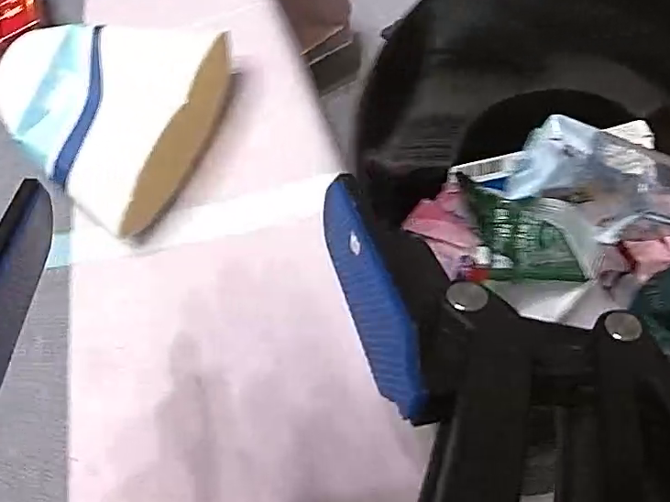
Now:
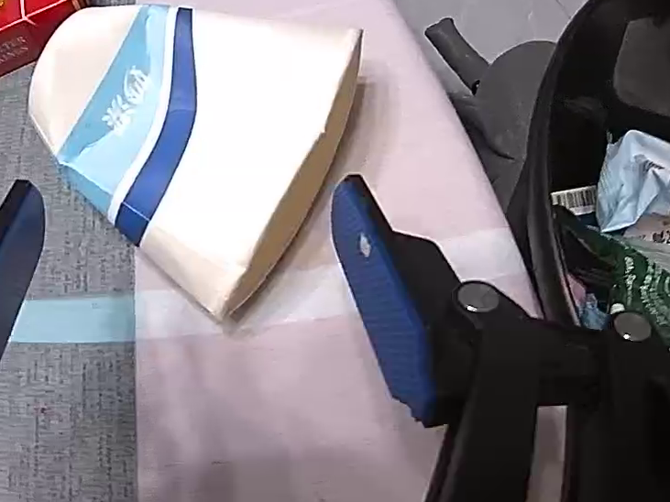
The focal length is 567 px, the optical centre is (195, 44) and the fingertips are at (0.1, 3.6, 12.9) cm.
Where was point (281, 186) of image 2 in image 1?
[154, 141]
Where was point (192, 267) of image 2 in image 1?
[100, 203]
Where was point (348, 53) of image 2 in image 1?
[207, 48]
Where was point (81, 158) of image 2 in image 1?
[28, 134]
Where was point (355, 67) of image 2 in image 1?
[221, 59]
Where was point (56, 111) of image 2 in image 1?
[12, 103]
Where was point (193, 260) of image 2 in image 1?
[99, 196]
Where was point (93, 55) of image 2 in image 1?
[36, 62]
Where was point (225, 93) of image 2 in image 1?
[123, 82]
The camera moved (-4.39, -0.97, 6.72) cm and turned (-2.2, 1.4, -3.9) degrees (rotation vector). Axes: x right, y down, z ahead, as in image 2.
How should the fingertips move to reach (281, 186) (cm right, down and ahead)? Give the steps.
In image 1: (154, 141)
Lens distortion: small
With the camera's turn undone = (154, 141) rotated by (2.2, -1.4, 3.9) degrees = (135, 115)
Parallax in x = 135 - 281 = -146 px
Pixels from centre = 135 - 195 = -60 px
Depth = (focal length * move right - pixels from centre * move ahead) / parallax = (567 * (-4.39) - (-60) * 6.72) / (-146) = (-2489.13 - (-403.2)) / (-146) = -2085.93 / (-146) = 14.3 cm
Right of the camera = (x - centre x) * depth / focal length = (281 - 195) * 14.3 / 567 = 2.2 cm
Down from the camera = (y - centre y) * depth / focal length = (186 - 44) * 14.3 / 567 = 3.6 cm
From the fingertips = (right, down, depth) - fingertips = (2.2, 3.6, 14.3) - (0.1, 3.6, 12.9) = (2.1, 0.0, 1.4) cm
Between the fingers? maybe
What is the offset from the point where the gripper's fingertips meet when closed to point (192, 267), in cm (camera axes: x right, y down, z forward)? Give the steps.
In image 1: (100, 203)
Lens distortion: small
With the camera's turn undone = (100, 203) rotated by (2.2, -1.4, 3.9) degrees = (77, 173)
Parallax in x = 77 - 192 = -115 px
Pixels from centre = 77 - 195 = -118 px
Depth = (focal length * move right - pixels from centre * move ahead) / parallax = (567 * (-4.39) - (-118) * 6.72) / (-115) = (-2489.13 - (-792.96)) / (-115) = -1696.17 / (-115) = 14.7 cm
Right of the camera ~ -0.1 cm
Down from the camera ~ 6.2 cm
From the fingertips = (right, down, depth) - fingertips = (-0.1, 6.2, 14.7) - (0.1, 3.6, 12.9) = (-0.2, 2.6, 1.8) cm
Between the fingers? no
